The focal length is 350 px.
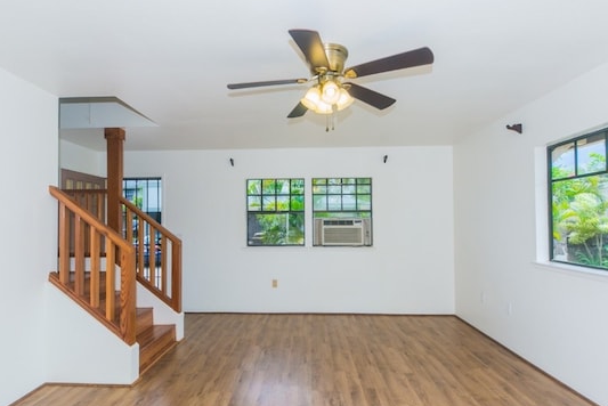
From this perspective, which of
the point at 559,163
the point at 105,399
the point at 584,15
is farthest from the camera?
the point at 559,163

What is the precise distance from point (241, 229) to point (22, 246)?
2.88 m

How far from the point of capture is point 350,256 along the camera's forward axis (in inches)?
203

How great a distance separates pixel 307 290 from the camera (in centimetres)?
515

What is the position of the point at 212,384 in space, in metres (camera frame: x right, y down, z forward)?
(-0.75, 1.49, 2.82)

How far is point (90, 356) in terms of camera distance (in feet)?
9.18

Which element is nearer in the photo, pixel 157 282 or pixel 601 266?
pixel 601 266

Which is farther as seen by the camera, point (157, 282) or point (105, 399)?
point (157, 282)

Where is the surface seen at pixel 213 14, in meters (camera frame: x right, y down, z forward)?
(-0.47, -0.98, 1.85)

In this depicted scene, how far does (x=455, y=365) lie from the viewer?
3.28 metres

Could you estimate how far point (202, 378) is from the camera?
2.95m

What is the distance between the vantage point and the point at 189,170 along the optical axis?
5272mm

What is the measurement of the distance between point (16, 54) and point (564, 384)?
4671mm

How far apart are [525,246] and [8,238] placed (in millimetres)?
4400

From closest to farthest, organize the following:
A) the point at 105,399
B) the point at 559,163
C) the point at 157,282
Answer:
the point at 105,399 → the point at 559,163 → the point at 157,282

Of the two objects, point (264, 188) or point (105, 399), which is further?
point (264, 188)

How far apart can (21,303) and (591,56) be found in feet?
14.5

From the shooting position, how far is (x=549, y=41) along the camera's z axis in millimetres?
2249

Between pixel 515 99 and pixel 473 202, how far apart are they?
158 centimetres

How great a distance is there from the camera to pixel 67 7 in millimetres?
1769

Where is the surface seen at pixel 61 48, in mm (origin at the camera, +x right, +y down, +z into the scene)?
(-1525, -966, 2187)

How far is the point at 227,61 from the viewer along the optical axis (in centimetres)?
238

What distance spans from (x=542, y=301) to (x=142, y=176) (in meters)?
5.20
